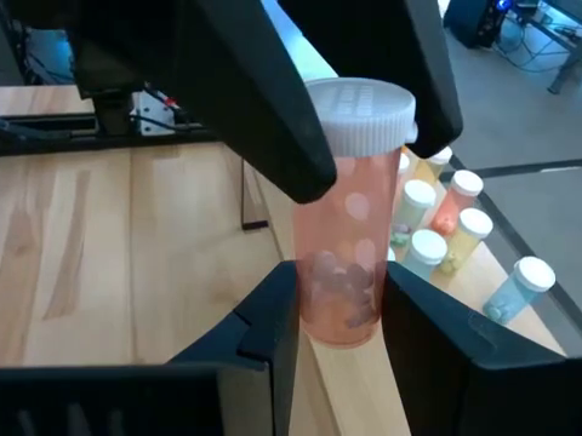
Operator: At what distance from the camera does the point at column 6, row 363 appear?
Robot: 39.5 cm
Operator: Which one is farther, camera-wise: the point at column 366, row 23 or the point at column 36, row 277?
Robot: The point at column 36, row 277
Operator: The point at column 342, row 45 vs the point at column 302, row 145, which is nearer the lens?
Robot: The point at column 302, row 145
Operator: Find the distance between the point at column 508, row 19 and the camera.
Robot: 330.4 cm
Operator: I want to know how far the point at column 387, row 115 is from the camera.
Robot: 6.8 cm
